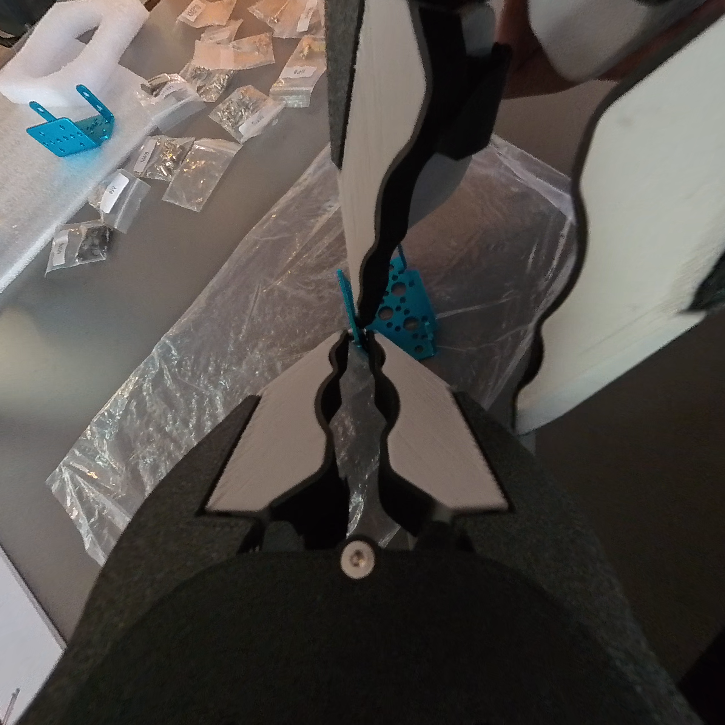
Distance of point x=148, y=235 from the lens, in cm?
21.9
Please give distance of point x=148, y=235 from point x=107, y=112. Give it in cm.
13.9
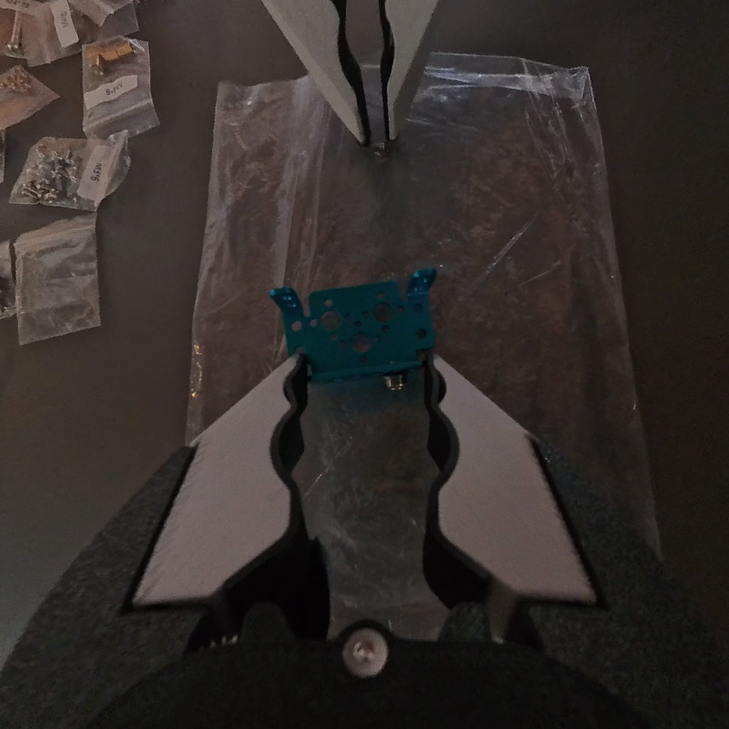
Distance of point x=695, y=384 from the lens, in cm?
14.2
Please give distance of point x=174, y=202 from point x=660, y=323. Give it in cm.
21.7
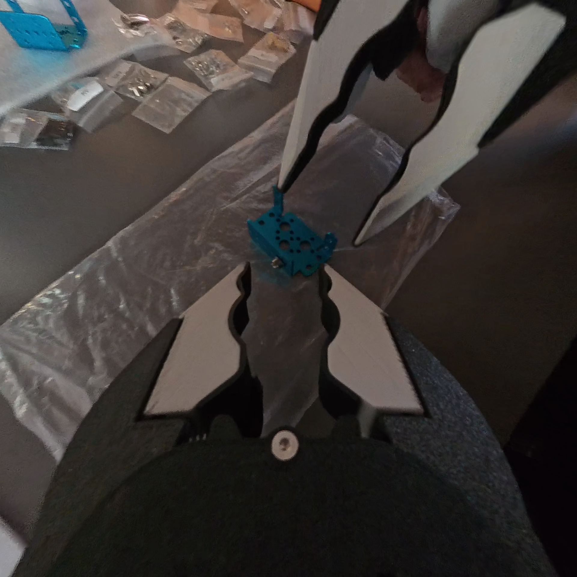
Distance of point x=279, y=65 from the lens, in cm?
23.2
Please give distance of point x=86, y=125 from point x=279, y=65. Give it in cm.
18.0
